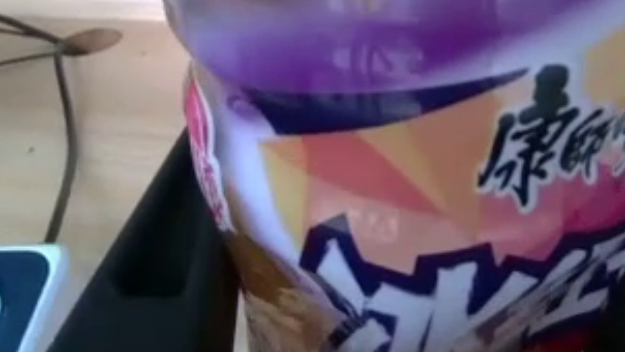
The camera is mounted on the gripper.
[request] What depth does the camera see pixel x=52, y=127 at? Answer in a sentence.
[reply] Pixel x=52, y=127 sits about 402 mm away.
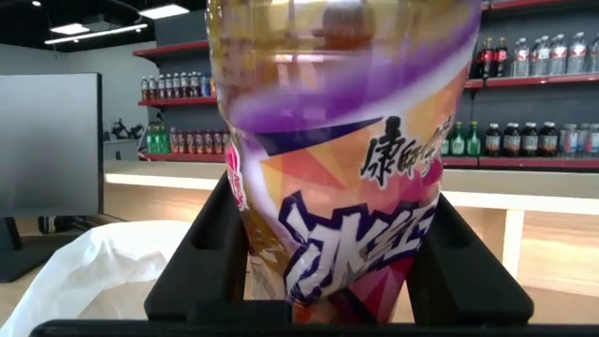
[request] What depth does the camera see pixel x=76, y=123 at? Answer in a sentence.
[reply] Pixel x=76, y=123 sits about 634 mm away.
